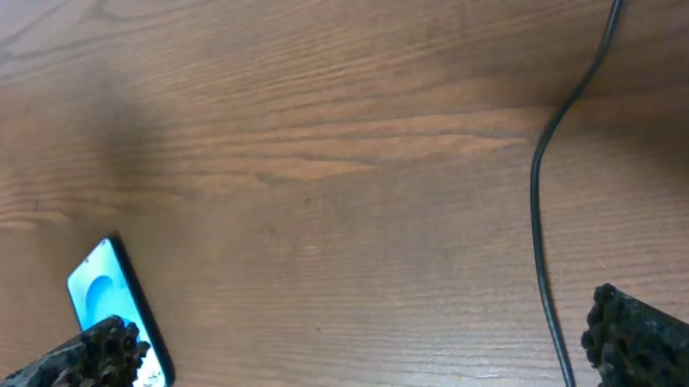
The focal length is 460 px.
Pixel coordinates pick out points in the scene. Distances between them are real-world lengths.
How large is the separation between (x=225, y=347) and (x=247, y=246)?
0.081 metres

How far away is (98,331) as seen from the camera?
85 mm

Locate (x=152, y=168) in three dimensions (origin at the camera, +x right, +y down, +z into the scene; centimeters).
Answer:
(-18.4, -2.4, 43.5)

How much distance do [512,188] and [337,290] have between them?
13.9cm

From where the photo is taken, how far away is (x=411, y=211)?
0.314m

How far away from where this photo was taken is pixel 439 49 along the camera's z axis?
326 millimetres

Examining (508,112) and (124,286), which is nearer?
(508,112)

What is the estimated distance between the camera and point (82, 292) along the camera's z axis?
43.5 cm

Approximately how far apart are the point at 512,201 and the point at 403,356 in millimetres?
122

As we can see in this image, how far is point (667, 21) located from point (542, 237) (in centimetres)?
14.8

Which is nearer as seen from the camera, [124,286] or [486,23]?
[486,23]

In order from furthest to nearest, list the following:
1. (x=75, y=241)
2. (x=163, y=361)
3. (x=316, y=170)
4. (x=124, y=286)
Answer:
(x=75, y=241) > (x=124, y=286) > (x=163, y=361) > (x=316, y=170)

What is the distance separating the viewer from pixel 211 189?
15.67 inches

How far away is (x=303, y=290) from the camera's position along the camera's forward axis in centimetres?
34.0

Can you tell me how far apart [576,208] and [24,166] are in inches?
22.87

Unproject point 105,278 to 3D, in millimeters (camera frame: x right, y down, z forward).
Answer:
(-221, 78, 422)

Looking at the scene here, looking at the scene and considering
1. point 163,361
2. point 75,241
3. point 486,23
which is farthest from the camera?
point 75,241

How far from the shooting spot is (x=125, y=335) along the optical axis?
9.2 centimetres

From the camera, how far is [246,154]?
0.387 metres

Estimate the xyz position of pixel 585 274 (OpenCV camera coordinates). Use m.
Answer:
(0.138, 0.046, 0.262)

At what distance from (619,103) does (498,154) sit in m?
0.075

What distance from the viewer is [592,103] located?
27.5 centimetres
